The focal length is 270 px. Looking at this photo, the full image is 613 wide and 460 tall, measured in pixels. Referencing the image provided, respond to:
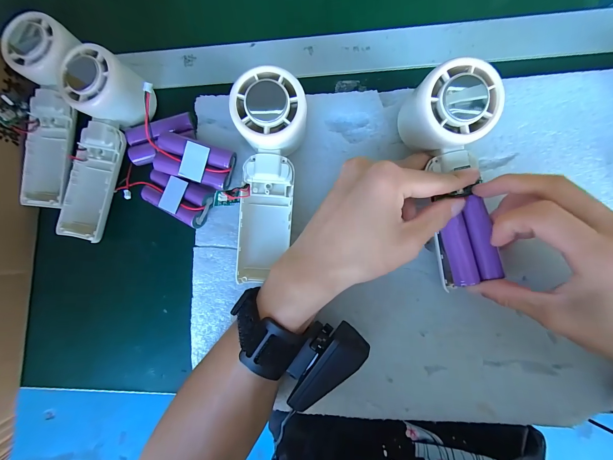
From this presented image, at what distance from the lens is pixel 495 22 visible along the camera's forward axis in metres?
0.24

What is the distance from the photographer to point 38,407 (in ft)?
3.18

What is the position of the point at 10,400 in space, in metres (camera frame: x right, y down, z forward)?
(-0.278, 0.161, 0.256)

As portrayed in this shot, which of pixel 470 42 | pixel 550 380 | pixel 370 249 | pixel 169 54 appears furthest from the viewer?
pixel 169 54

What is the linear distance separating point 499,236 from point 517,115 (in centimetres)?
12.8

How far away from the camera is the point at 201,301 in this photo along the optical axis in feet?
0.81

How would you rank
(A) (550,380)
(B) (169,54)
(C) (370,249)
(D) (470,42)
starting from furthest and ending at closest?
(B) (169,54) > (D) (470,42) > (A) (550,380) > (C) (370,249)

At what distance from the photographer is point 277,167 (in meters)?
0.22

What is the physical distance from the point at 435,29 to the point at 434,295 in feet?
0.80

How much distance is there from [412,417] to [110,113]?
0.37m

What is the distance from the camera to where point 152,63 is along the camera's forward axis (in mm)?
282

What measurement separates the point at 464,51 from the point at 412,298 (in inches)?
9.03

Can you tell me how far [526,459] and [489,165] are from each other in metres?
0.36

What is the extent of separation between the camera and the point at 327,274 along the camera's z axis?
0.571 feet

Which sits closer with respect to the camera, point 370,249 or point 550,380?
point 370,249

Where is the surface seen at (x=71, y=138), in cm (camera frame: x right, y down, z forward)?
(-22.3, -8.7, 25.9)

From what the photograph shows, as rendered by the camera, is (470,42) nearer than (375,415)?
No

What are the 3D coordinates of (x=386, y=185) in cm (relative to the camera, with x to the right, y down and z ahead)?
(4.9, -2.7, 16.5)

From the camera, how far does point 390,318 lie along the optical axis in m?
0.23

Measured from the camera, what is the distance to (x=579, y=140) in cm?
22.5

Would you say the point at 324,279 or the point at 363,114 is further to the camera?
the point at 363,114

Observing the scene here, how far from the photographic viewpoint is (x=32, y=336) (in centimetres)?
27.5

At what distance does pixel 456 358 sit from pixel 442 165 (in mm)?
154
